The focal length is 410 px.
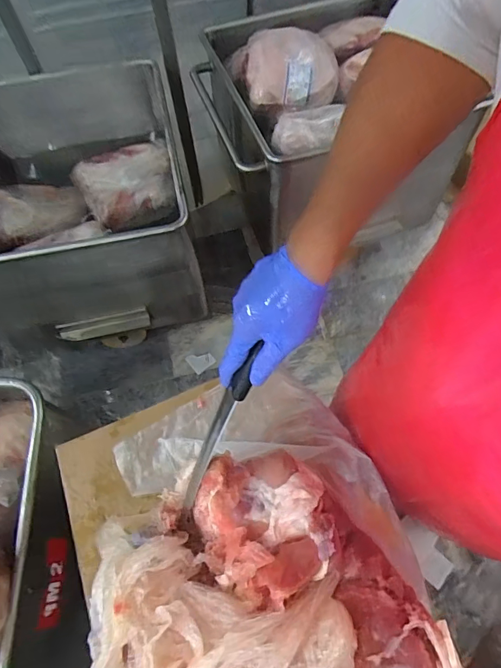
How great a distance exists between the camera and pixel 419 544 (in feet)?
3.823

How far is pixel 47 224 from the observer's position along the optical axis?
47.47 inches

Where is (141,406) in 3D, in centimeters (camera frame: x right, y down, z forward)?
(-41.1, 27.3, 153.8)

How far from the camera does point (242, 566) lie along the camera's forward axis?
392 mm

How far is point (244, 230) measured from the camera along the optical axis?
66.33 inches

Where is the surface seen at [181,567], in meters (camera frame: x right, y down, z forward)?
(-0.068, 0.234, 0.405)

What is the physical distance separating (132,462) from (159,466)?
0.130 feet

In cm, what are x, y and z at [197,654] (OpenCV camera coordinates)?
(-4.7, 28.2, 35.5)

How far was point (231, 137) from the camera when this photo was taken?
1.167m

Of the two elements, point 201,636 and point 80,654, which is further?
point 80,654

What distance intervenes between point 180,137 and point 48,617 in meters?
1.434

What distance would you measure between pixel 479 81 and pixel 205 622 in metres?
0.519

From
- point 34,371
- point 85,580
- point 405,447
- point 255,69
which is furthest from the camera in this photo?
point 34,371

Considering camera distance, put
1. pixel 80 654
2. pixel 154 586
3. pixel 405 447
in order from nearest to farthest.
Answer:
1. pixel 154 586
2. pixel 405 447
3. pixel 80 654

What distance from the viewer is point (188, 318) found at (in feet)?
4.357

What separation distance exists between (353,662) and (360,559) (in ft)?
0.297

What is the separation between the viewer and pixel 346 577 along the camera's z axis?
40.4 centimetres

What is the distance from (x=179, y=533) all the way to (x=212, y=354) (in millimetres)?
1080

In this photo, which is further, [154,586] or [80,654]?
[80,654]

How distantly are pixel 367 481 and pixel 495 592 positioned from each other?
866mm

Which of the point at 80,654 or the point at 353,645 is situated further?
the point at 80,654

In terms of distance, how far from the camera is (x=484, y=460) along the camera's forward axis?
27.2 centimetres

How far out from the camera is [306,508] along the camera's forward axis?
17.01 inches
